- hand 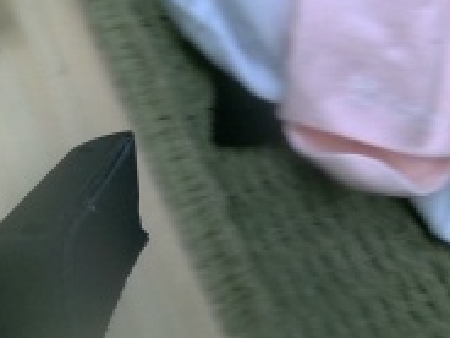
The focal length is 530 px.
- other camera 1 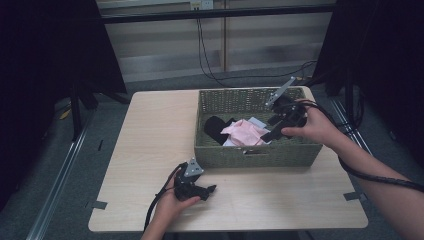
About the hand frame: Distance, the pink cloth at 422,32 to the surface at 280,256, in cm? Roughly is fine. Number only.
11
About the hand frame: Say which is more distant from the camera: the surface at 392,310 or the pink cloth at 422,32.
surface at 392,310
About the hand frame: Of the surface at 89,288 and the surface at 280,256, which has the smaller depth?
surface at 89,288
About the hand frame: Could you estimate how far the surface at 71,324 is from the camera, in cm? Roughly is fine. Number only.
7
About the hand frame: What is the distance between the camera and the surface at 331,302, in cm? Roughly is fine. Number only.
23
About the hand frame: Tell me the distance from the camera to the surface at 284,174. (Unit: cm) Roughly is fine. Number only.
24
